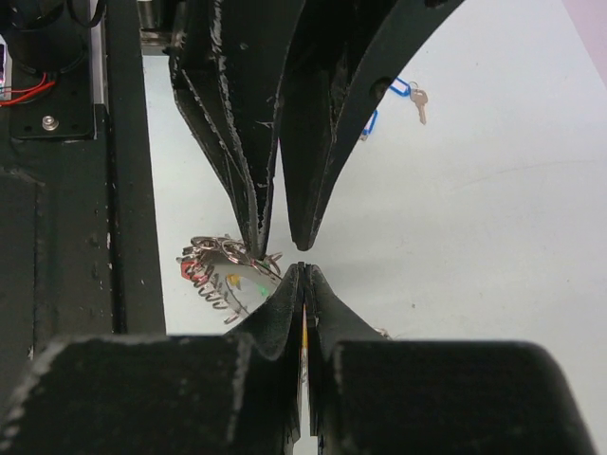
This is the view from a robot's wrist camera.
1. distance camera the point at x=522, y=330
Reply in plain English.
It's about 41.5cm away.
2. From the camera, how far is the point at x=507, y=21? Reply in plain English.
Maybe 59.4cm.
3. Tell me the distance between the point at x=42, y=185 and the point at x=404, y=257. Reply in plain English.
Best guess: 37.2cm.
